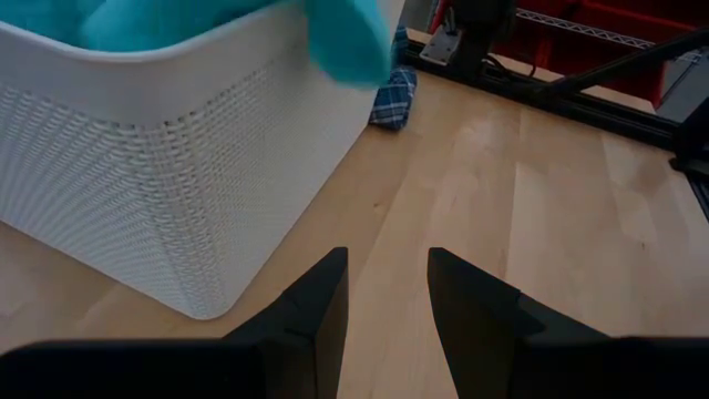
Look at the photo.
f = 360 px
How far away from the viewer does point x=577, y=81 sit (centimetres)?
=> 58.2
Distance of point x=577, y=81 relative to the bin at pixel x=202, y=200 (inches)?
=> 24.7
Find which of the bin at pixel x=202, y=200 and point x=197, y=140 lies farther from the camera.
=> bin at pixel x=202, y=200
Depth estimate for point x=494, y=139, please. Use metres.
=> 0.521
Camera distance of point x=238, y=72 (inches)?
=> 6.2
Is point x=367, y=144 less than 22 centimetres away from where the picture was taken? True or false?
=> false
